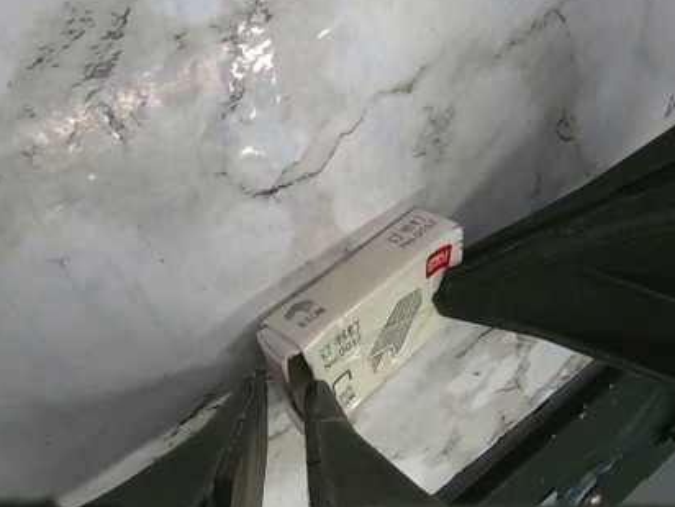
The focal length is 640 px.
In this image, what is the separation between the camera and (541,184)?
21.1 centimetres

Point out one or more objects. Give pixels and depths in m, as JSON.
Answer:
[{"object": "small white box", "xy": [359, 317], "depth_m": 0.151}]

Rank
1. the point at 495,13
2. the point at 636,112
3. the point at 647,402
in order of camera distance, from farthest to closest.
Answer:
the point at 647,402, the point at 636,112, the point at 495,13

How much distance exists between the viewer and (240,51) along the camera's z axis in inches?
4.93

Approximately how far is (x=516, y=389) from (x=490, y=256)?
0.107 m

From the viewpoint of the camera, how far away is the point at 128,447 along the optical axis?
139 mm

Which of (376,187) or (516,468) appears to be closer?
(376,187)

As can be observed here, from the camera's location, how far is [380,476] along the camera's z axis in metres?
0.086

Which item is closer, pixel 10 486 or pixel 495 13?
pixel 10 486

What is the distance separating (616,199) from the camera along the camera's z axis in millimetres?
155

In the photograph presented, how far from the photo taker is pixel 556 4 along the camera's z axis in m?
0.183

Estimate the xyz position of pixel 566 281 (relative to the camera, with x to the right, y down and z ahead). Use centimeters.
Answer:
(5.7, 0.7, 16.2)

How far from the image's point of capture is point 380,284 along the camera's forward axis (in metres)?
0.152

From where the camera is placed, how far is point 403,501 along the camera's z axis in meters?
0.076

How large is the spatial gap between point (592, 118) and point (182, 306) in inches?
5.97

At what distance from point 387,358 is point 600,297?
2.19 inches

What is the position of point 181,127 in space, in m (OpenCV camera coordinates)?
(-0.030, -0.024, 0.123)

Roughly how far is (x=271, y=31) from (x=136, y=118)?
0.106ft
